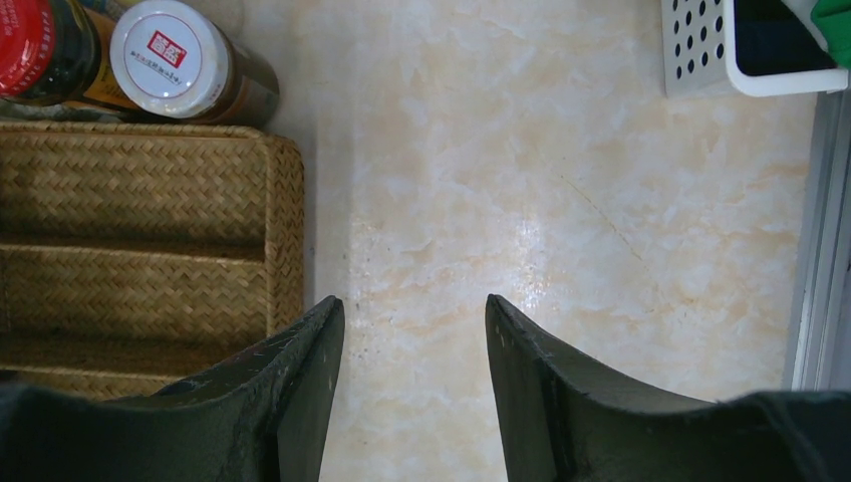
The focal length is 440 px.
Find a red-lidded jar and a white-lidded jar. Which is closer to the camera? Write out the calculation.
Red-lidded jar: at (57, 34), depth ≈ 20.7 cm
White-lidded jar: at (190, 75), depth ≈ 23.6 cm
Comparison: 20.7 < 23.6
Closer: red-lidded jar
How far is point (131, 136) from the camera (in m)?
0.334
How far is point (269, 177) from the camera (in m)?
0.283
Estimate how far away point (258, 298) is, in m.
0.351
